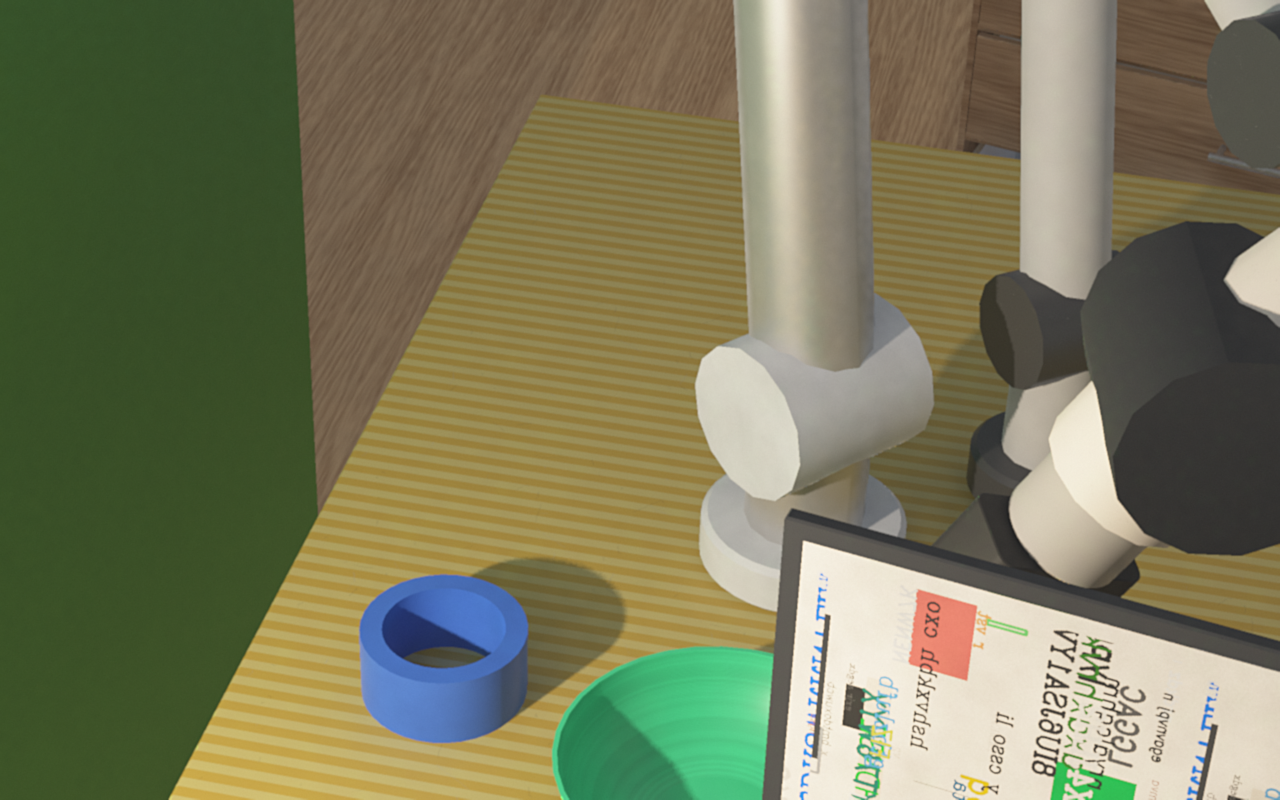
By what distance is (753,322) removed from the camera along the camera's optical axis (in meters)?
1.66

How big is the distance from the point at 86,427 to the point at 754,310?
0.58 metres

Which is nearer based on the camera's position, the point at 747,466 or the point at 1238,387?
the point at 1238,387

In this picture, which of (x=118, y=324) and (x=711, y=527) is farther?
(x=118, y=324)

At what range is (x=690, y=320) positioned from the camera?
2004 mm

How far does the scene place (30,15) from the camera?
5.752 ft

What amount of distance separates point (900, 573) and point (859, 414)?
0.60 m

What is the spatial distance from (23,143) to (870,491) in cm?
61.2

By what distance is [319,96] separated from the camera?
12.225 feet

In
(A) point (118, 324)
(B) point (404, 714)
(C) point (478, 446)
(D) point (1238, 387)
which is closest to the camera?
(D) point (1238, 387)

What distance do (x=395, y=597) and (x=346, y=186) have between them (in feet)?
6.35

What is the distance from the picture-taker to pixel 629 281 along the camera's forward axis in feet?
6.71

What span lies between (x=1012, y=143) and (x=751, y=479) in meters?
1.73

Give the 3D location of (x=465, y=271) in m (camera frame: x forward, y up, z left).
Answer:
(2.050, 0.099, 0.135)

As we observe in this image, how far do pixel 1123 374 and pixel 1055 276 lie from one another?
56.3cm

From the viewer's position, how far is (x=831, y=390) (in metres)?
1.65

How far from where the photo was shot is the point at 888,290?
2.05 metres

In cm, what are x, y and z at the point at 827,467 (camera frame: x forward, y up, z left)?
(166.6, -4.2, -11.8)

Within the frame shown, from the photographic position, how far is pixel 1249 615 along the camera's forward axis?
68.49 inches

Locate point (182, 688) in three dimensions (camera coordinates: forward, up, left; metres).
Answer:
(2.284, -0.248, 0.393)

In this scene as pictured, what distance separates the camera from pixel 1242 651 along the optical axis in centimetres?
101.5

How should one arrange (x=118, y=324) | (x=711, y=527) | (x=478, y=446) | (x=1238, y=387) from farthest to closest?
(x=118, y=324), (x=478, y=446), (x=711, y=527), (x=1238, y=387)
